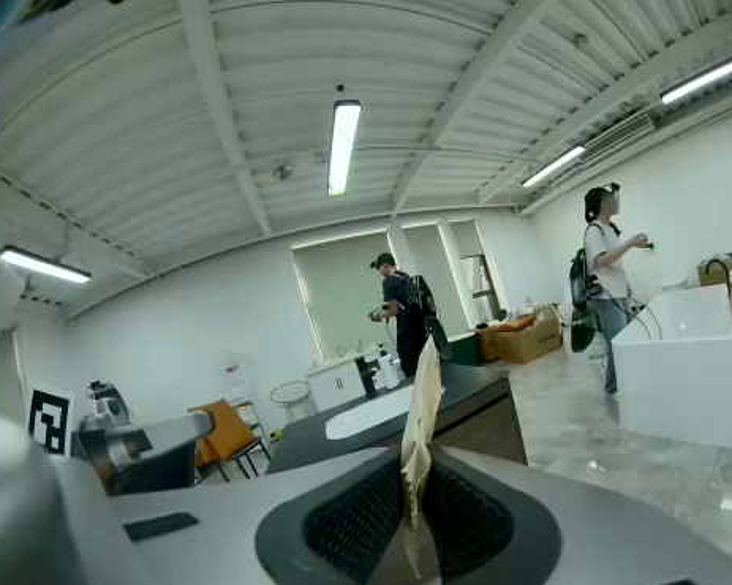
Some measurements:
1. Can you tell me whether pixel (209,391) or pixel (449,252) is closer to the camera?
Pixel (209,391).
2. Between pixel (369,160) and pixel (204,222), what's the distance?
Somewhere around 7.1 ft.
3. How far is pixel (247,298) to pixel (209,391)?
Around 4.6 ft.
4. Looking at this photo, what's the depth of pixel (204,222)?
9.3 ft, roughly.
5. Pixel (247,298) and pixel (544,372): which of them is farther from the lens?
Pixel (247,298), by depth.
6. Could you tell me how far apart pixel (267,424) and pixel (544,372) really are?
12.0 ft or so.
